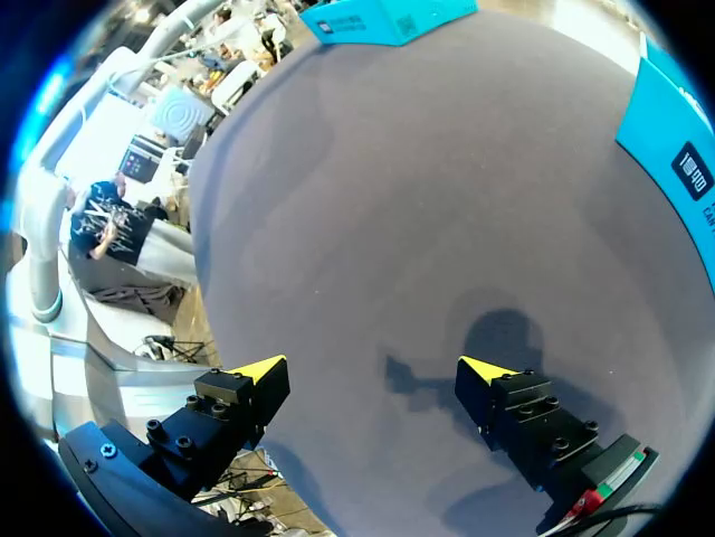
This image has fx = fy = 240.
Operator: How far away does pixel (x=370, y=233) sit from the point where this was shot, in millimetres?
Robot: About 244 millimetres from the camera.
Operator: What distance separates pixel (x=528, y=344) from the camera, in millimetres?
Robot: It's roughly 161 millimetres from the lens.
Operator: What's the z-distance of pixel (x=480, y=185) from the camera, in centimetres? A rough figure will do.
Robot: I'd say 20 centimetres.
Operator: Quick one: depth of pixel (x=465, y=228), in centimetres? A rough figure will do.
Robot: Maybe 20 centimetres.
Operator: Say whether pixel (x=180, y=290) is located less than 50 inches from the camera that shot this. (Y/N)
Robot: N
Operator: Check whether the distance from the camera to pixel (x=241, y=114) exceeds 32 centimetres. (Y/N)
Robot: Y
